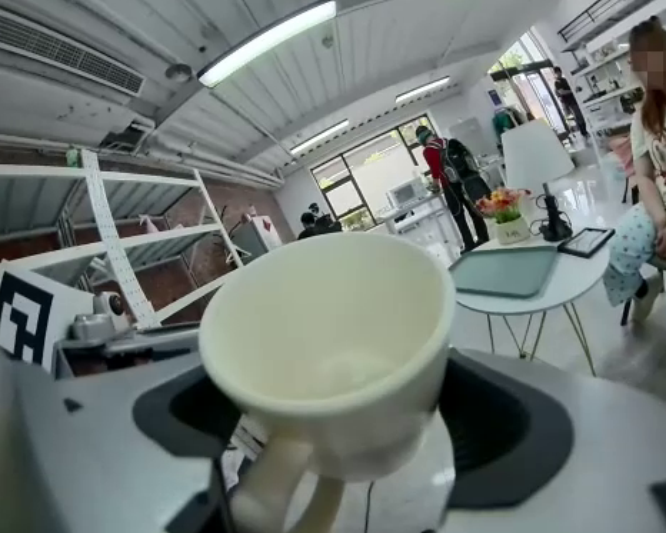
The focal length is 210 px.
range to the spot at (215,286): 1.419 m.
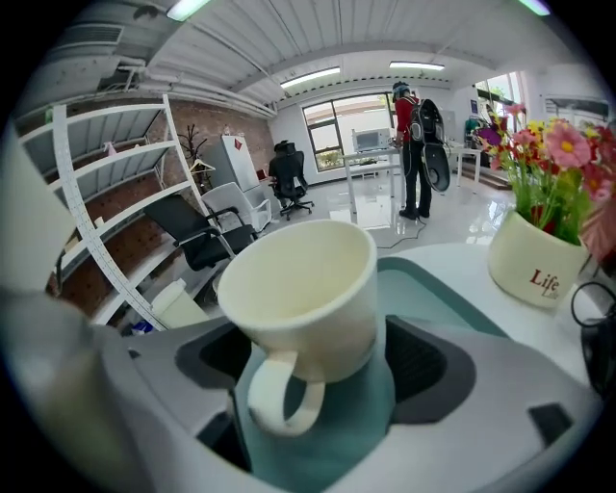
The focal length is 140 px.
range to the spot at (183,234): 0.854 m.
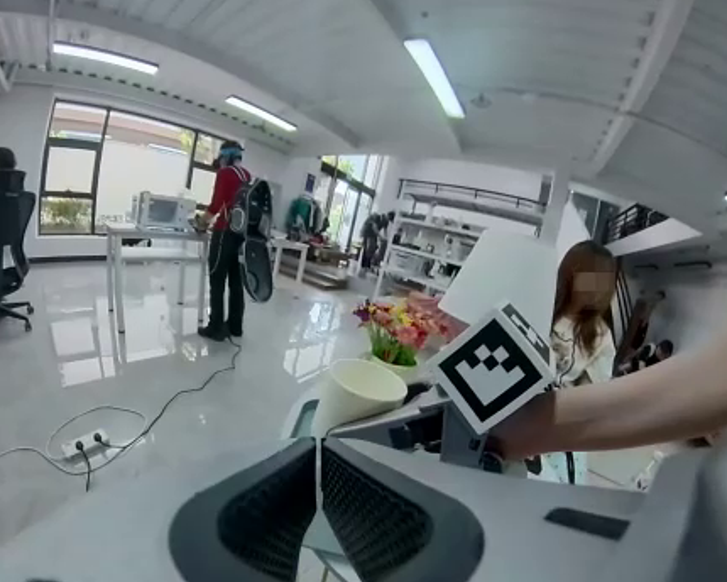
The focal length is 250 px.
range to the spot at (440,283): 3.620 m.
